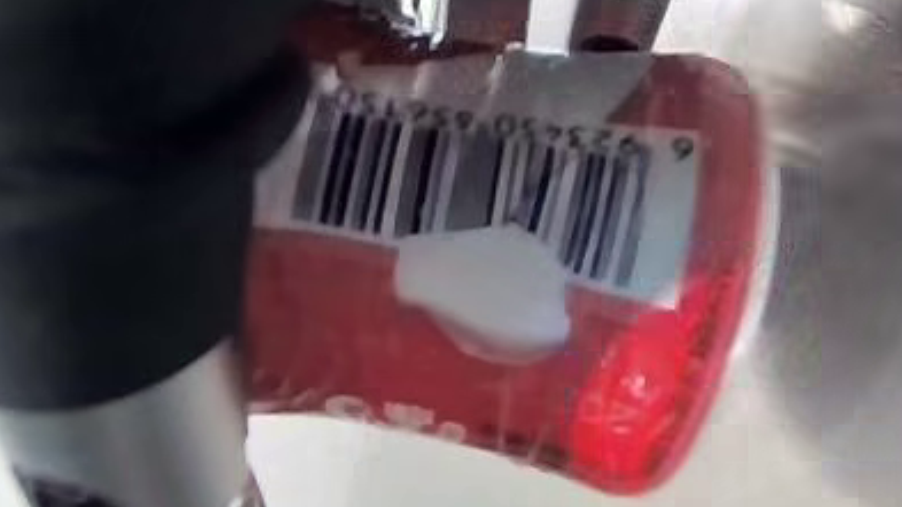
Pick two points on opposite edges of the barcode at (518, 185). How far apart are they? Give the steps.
True size ≈ 4.2 cm
Edge pixels: (305, 143), (642, 210)
Apparent size = √((642 − 305)² + (210 − 143)²) = 344 px
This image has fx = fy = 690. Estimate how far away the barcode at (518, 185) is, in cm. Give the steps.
Distance = focal length × true size ÷ apparent size = 690 × 4.2 ÷ 344 = 8.4 cm
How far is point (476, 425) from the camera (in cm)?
8.7
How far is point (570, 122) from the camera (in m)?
0.088
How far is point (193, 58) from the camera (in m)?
0.056
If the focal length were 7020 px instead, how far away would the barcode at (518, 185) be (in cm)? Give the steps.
Distance = focal length × true size ÷ apparent size = 7020 × 4.2 ÷ 344 = 85.7 cm
